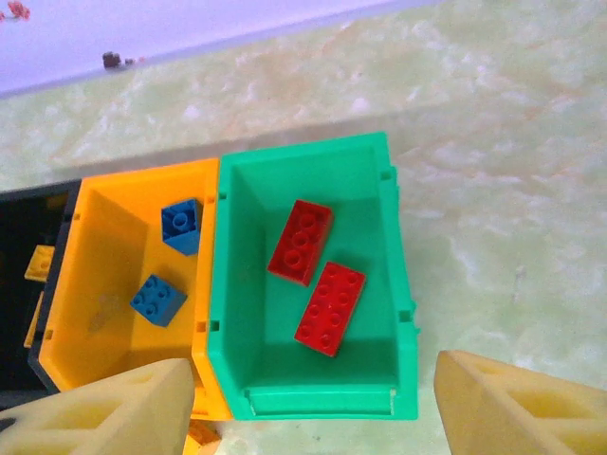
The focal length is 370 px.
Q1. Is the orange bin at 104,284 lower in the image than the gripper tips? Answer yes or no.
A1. No.

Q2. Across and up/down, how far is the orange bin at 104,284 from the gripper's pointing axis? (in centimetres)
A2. Left: 16.3 cm, down: 9.3 cm.

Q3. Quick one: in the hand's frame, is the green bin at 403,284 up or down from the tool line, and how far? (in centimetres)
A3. Down: 4.5 cm.

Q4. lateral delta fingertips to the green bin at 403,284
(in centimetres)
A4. Right: 5.4 cm.

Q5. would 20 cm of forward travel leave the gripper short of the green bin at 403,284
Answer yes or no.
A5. No.

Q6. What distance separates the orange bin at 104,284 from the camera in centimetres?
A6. 29.4 cm.

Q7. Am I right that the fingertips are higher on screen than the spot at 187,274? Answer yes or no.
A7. No.

